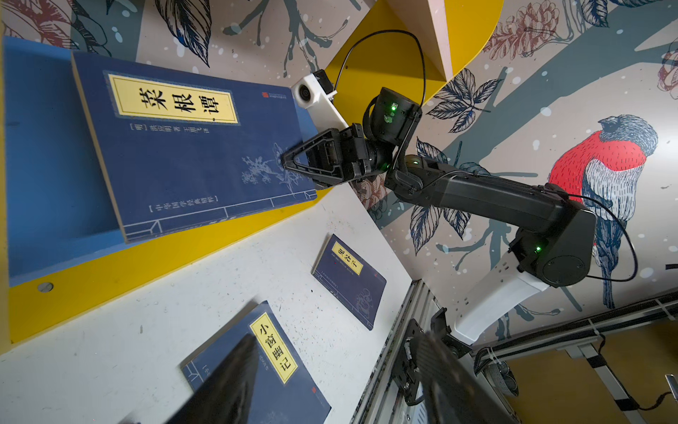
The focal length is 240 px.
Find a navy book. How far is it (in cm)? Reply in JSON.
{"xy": [191, 136], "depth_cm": 20.5}
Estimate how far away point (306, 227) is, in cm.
57.1
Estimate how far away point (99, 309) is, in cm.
25.9
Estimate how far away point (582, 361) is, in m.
0.690
